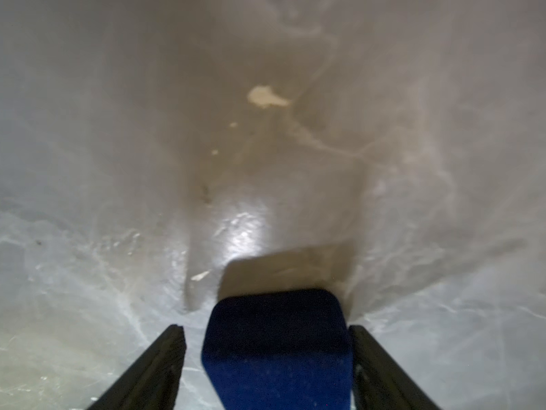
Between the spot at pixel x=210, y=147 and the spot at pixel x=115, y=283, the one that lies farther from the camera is the spot at pixel x=115, y=283.
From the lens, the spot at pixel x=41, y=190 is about 73 millimeters away.
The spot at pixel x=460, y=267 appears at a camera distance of 90 millimeters.
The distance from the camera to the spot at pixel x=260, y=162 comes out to 70 millimeters.
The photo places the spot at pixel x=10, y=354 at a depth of 119 millimeters.
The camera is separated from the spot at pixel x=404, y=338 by 109 millimeters.
